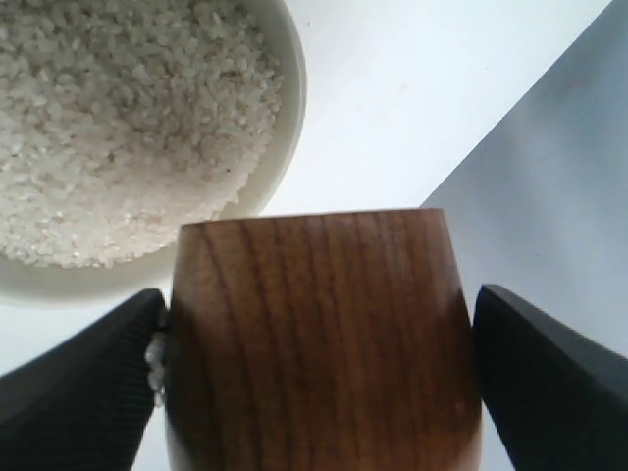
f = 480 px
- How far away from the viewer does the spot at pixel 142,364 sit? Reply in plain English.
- Maybe 106 mm.
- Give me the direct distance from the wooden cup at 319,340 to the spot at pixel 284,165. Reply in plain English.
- Close to 115 mm.
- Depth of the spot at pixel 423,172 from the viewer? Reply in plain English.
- It's roughly 371 mm from the lens.
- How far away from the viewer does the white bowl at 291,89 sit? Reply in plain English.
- 173 mm from the camera.
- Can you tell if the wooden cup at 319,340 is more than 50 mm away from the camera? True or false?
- true
